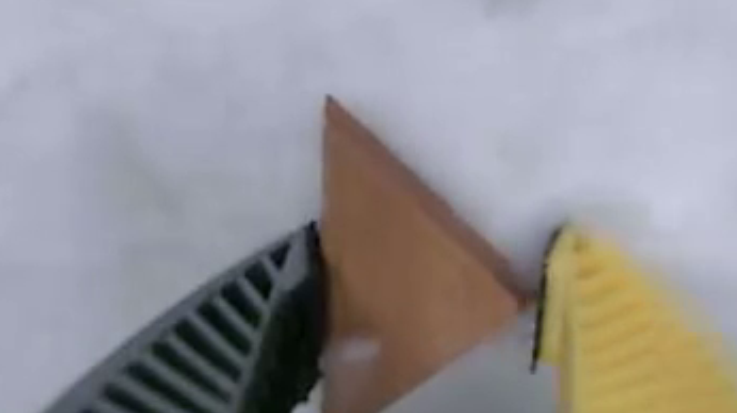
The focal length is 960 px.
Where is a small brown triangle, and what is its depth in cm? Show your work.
Location: (382, 243)
Endpoints: (329, 272), (514, 270)
Size in the image = √((514 - 329)² + (272 - 270)²) = 185 px
Physical size ≈ 2.3 cm
Depth = focal length · physical size / size in the image = 960 · 2.3 / 185 = 11.9 cm
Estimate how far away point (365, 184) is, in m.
0.11
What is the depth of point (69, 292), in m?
0.13
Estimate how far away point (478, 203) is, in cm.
12.0
